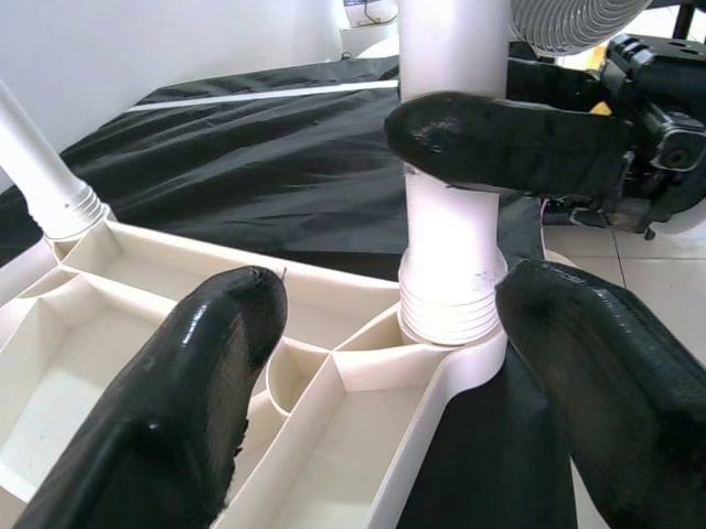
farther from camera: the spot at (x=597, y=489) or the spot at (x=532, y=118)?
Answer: the spot at (x=532, y=118)
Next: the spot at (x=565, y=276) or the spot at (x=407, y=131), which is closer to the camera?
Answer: the spot at (x=565, y=276)
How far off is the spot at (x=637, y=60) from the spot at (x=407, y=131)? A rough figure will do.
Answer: around 8 cm
